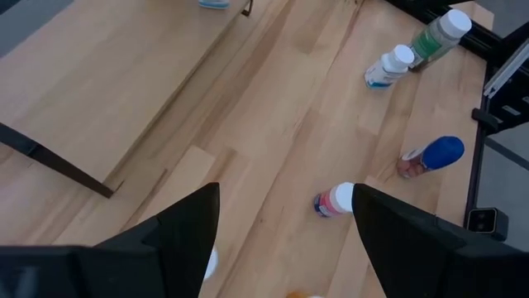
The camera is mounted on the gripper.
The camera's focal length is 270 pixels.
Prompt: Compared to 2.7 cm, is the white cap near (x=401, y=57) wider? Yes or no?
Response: yes

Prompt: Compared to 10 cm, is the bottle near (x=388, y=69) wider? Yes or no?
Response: no

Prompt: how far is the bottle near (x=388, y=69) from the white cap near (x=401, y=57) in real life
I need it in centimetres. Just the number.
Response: 3

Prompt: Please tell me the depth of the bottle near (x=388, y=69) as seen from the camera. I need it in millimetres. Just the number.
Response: 471

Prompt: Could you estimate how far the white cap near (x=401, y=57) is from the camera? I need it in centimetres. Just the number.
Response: 45

